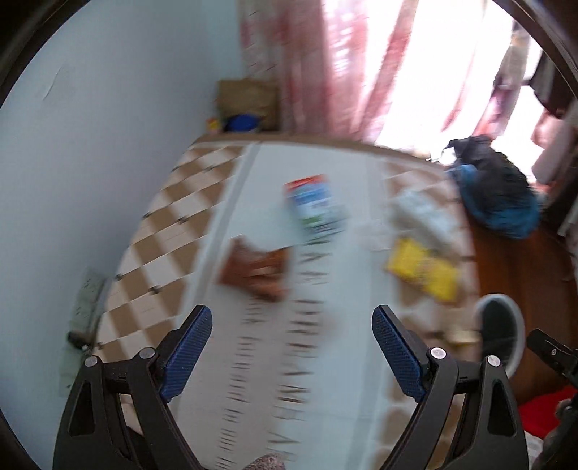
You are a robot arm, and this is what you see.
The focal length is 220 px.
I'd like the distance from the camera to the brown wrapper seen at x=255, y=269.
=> About 9.9 inches.
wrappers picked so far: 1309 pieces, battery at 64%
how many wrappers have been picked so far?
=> 1309 pieces have been picked so far.
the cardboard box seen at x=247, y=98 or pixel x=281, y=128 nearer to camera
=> The cardboard box seen at x=247, y=98.
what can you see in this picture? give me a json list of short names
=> ["table", "checkered cloth", "brown wrapper", "blue packet", "yellow packet", "curtains", "window", "wall", "dark bag", "gripper fingers"]
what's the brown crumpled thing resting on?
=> on the table
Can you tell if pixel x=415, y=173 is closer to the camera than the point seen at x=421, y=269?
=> No.
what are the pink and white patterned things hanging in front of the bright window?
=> they're curtains.
